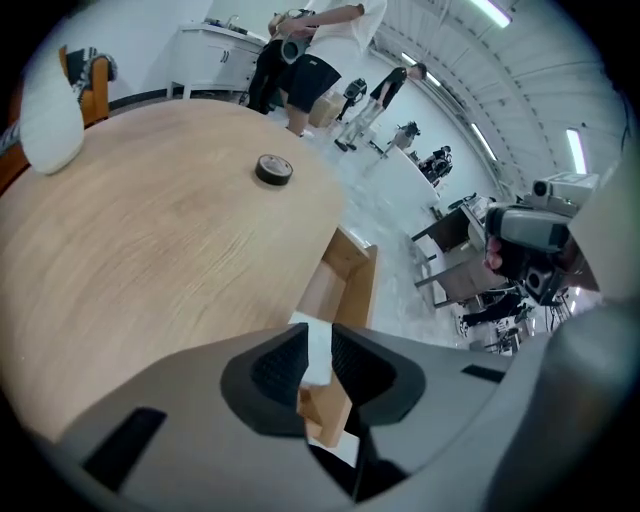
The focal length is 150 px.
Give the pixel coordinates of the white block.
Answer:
(317, 345)

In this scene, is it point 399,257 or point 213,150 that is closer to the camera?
point 213,150

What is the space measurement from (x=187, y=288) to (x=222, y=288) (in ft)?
0.097

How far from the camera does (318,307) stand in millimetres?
289

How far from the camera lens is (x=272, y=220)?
17.7 centimetres

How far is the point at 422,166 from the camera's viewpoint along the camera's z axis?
2.829 m

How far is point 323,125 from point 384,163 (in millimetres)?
1424

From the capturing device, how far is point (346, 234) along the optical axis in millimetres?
326

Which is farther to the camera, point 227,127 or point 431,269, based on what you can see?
point 431,269

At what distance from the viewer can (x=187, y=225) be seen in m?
0.119

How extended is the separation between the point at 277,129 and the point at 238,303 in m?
0.404

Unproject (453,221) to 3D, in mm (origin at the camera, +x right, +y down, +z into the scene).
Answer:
(1539, -359, 1355)

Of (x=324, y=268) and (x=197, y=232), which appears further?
(x=324, y=268)

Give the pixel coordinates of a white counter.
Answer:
[216,50]

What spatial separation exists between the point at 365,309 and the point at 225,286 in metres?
0.222

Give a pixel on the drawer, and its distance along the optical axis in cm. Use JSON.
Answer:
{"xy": [351, 270], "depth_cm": 37.1}

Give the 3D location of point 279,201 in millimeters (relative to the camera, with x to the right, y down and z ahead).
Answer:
(-53, -71, 198)

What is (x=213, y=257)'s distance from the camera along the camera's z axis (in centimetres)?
12.2

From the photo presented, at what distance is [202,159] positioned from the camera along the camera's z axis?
15.9 cm

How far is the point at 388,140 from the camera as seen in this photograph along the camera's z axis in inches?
159.03
